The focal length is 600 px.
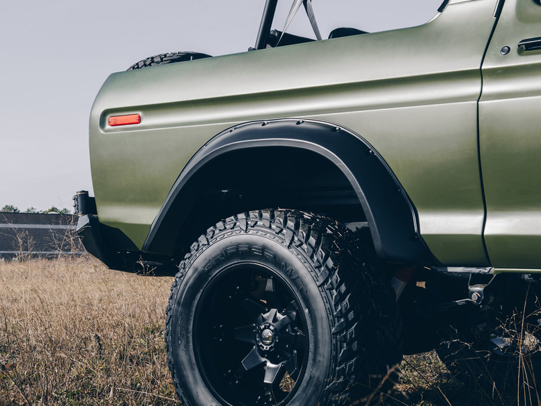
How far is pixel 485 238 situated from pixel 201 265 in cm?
121

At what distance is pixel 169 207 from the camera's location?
2.93 meters

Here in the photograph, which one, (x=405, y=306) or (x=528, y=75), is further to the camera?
(x=405, y=306)

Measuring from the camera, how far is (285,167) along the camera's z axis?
3.03 m

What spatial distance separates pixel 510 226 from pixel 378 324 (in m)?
0.63

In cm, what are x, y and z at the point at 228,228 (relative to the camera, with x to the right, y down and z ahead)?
(-20, 12, 275)

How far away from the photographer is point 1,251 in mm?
28085

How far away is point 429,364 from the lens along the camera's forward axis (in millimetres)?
4233

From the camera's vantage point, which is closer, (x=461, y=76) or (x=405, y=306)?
(x=461, y=76)

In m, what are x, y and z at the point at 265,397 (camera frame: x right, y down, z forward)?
(-0.02, 0.89, 2.69)

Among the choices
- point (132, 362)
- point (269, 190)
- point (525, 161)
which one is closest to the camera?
point (525, 161)

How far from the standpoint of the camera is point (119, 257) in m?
3.45

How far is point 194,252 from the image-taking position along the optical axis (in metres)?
2.79

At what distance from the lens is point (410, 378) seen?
12.6 ft

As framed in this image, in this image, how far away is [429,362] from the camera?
429cm

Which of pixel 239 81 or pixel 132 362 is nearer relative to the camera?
pixel 239 81

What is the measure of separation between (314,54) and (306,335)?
4.11 ft

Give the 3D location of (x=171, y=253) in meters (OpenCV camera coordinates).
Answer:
(-0.53, 0.27, 3.17)

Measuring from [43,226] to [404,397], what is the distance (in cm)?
3044

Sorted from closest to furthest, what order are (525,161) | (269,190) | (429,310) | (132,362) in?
(525,161)
(429,310)
(269,190)
(132,362)

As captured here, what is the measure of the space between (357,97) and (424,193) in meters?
0.51

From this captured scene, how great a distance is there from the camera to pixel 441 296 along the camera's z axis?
9.40 feet

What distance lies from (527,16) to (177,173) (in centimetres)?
170
